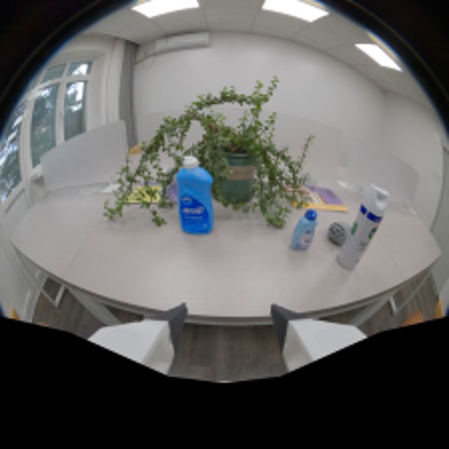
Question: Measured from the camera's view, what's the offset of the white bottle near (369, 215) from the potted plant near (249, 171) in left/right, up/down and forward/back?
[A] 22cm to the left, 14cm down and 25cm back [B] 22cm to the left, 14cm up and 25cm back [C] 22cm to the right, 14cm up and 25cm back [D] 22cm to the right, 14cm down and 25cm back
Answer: D

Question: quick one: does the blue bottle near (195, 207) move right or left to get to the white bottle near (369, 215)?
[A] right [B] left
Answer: A

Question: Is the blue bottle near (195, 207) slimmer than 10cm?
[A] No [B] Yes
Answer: B

